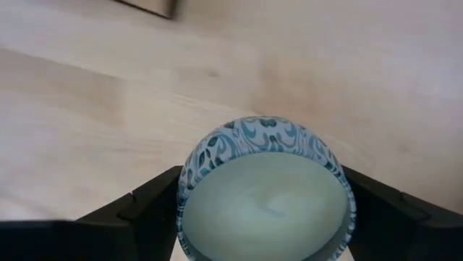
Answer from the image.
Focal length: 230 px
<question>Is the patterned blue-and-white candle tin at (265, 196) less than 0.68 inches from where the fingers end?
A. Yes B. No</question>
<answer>B. No</answer>
